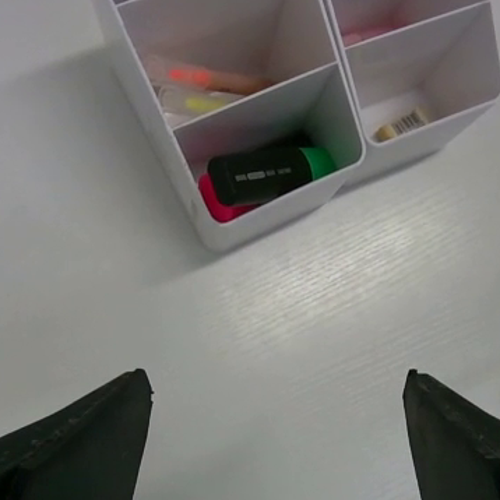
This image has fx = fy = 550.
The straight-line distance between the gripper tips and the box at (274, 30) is 24.6 centimeters.
